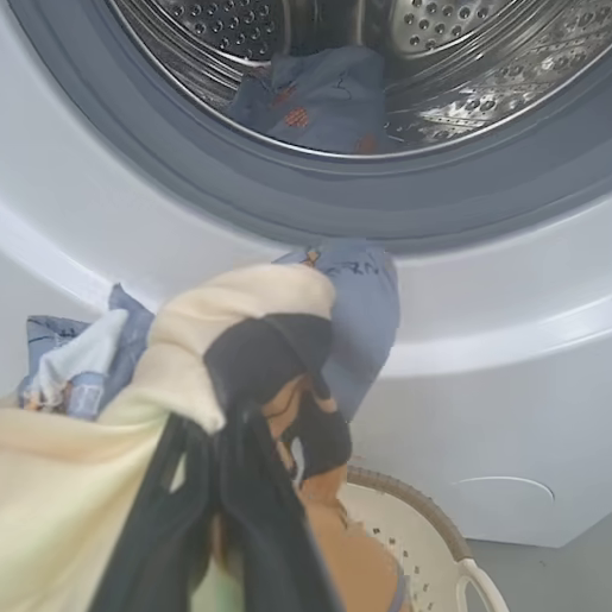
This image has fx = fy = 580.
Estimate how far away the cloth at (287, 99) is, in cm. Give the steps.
Real span ≈ 13.3 cm
Endpoints: (232, 99), (384, 99)
Apparent span = 384 − 232 = 152 px
Depth = focal length × real span / apparent span = 580 × 13.3 / 152 = 50.8 cm
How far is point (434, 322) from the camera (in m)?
0.333
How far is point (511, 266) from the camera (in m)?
0.304
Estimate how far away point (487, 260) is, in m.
0.302
